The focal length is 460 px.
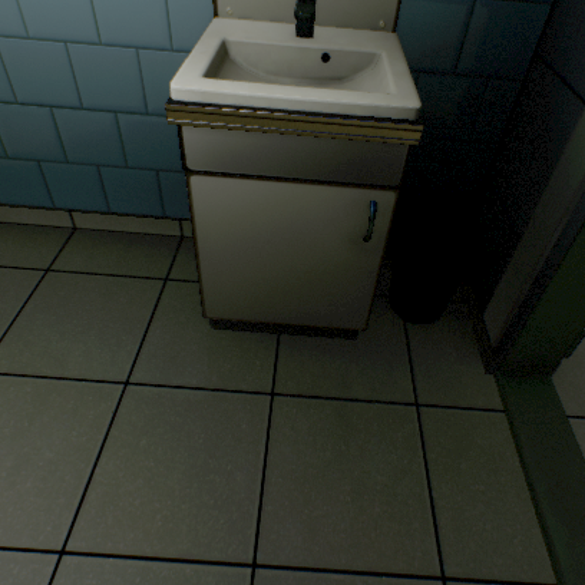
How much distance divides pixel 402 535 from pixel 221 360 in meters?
0.80

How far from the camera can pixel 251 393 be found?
1.63 metres

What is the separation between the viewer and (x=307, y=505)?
54.8 inches

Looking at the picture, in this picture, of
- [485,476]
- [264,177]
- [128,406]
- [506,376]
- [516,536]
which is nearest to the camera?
[264,177]

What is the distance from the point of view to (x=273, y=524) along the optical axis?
1356 mm

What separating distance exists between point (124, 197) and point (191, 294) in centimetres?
56

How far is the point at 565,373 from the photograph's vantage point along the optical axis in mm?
1738

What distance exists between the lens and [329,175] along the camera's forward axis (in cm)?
121

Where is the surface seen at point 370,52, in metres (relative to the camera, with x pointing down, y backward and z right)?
(-0.72, -1.29, 0.23)

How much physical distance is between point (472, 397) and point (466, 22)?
1.28m

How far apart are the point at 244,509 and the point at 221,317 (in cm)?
62

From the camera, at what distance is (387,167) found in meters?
1.18

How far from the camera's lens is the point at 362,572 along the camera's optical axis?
129 centimetres

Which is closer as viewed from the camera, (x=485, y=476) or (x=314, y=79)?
(x=314, y=79)

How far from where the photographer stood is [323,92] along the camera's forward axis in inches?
41.6

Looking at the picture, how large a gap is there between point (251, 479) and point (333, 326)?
1.87 feet

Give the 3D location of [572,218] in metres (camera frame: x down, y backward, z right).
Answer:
(-0.21, -1.23, 0.77)

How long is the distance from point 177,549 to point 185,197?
52.0 inches

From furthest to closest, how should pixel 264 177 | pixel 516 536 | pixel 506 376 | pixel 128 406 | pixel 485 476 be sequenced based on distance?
pixel 506 376, pixel 128 406, pixel 485 476, pixel 516 536, pixel 264 177

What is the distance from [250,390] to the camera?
1634mm

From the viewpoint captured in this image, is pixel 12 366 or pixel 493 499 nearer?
pixel 493 499

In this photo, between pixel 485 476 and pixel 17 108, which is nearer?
pixel 485 476

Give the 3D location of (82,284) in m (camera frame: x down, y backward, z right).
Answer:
(-0.04, -1.93, -0.87)
